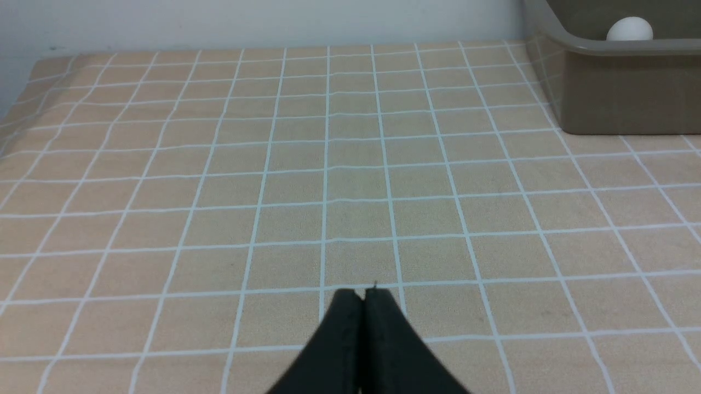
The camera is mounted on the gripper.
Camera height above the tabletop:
0.236 metres.
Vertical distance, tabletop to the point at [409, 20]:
0.021 metres.
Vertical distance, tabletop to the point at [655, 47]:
0.089 metres.
